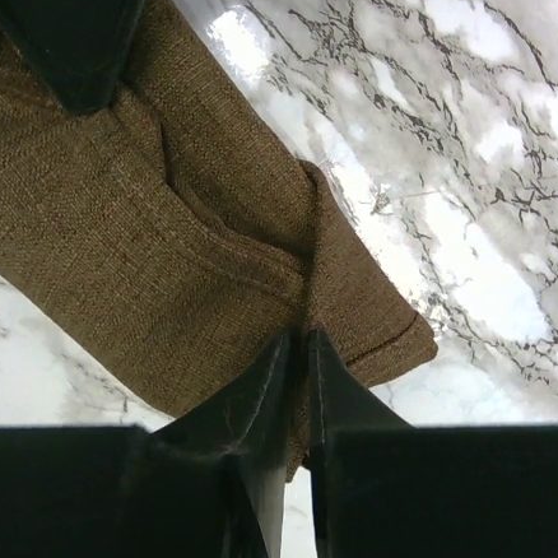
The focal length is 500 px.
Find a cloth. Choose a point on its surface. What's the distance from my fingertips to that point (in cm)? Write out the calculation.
Where the fingertips would meet: at (300, 342), depth ≈ 14.9 cm
Cloth: at (159, 223), depth ≈ 13.4 cm
Ahead = object depth − fingertip depth = 13.4 − 14.9 = -1.5 cm
Right of the fingertips ≈ -3.7 cm
Down from the fingertips ≈ -3.4 cm
Straight-line distance = √(ahead² + right² + down²) = √((-1.5)² + (-3.7)² + (-3.4)²) = 5.2 cm
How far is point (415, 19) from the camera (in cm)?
15.9
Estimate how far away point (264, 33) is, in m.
0.15
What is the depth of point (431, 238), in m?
0.18
